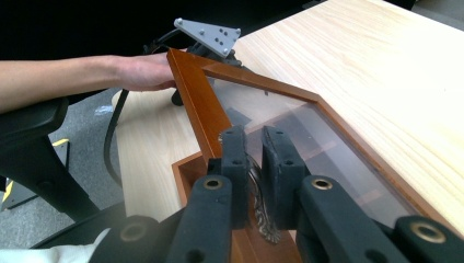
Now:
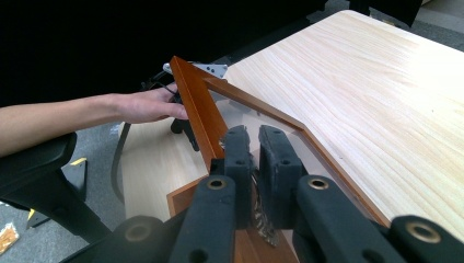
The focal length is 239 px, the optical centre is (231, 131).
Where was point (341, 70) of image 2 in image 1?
[351, 49]
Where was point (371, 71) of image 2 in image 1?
[382, 51]
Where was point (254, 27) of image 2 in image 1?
[252, 11]
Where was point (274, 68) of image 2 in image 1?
[280, 44]
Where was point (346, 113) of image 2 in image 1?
[357, 90]
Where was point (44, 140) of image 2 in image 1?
[31, 103]
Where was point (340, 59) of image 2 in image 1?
[350, 38]
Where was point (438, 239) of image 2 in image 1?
on the gripper
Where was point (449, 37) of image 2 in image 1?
hidden
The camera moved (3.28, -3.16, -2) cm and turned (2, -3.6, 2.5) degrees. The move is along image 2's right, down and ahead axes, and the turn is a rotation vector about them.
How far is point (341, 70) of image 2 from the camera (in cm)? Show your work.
Same point in image 1: (351, 49)
Lens distortion: small
Without the rotation = (351, 49) rotated by (-2, 3.6, -2.5) degrees = (365, 50)
Shift in x = 365 - 341 = 24 px
Pixels from centre = 365 - 231 = 134 px
Depth = (focal length × move right - pixels from centre × move ahead) / shift = (239 × 3.28 - 134 × (-2)) / 24 = (783.92 - (-268)) / 24 = 1051.92 / 24 = 43.8 cm
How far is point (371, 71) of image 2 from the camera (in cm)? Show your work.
Same point in image 1: (382, 51)
Lens distortion: small
Without the rotation = (382, 51) rotated by (-2, 3.6, -2.5) degrees = (398, 50)
Shift in x = 398 - 371 = 27 px
Pixels from centre = 398 - 231 = 167 px
Depth = (focal length × move right - pixels from centre × move ahead) / shift = (239 × 3.28 - 167 × (-2)) / 27 = (783.92 - (-334)) / 27 = 1117.92 / 27 = 41.4 cm
